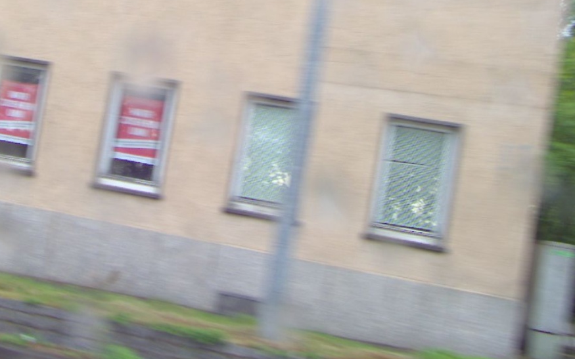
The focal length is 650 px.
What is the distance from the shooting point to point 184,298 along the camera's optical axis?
8.32m

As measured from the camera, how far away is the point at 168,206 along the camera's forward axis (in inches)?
331

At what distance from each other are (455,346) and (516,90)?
307 centimetres

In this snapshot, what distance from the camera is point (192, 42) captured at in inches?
335

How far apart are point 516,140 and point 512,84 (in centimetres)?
66

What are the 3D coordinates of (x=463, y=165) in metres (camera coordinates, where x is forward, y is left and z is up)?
(8.47, -2.10, 0.16)

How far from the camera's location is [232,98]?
8.49 metres

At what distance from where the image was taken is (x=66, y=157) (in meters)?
8.49

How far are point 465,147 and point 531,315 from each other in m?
2.49

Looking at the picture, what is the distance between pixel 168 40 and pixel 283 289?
4.32 m

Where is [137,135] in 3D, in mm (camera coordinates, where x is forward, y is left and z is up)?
(8620, 2035, 577)

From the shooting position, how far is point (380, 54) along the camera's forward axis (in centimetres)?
853

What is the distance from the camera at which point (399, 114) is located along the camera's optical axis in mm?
8478

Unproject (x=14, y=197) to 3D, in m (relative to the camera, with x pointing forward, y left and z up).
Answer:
(8.46, 3.74, -0.25)

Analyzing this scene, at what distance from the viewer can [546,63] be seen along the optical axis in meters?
8.50

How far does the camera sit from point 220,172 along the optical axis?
844cm

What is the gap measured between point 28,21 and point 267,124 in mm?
3587

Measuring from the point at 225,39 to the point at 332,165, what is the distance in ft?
6.93
